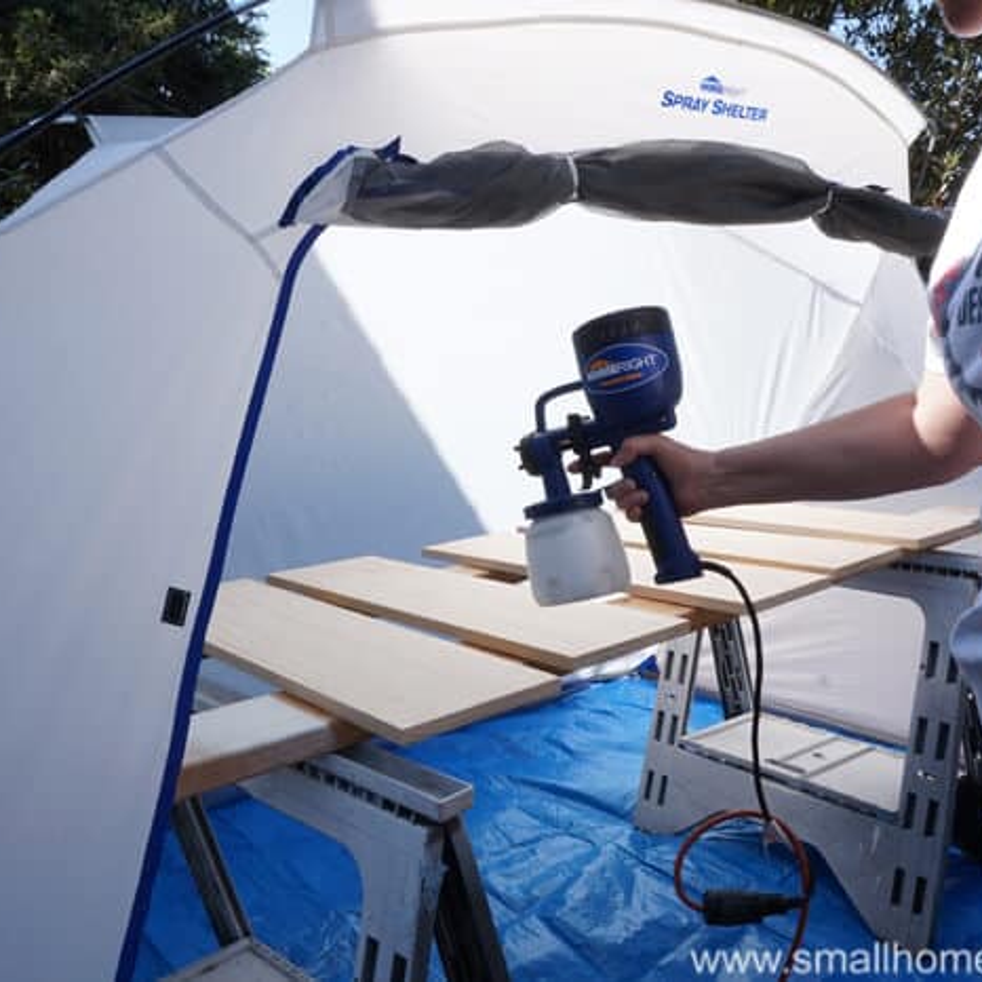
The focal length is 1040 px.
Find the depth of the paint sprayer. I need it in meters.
Approx. 1.07 m
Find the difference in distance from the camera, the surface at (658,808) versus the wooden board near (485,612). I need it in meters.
Approx. 0.63 m
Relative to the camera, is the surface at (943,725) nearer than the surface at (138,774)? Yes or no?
No
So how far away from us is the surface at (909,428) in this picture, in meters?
Approx. 0.96 m
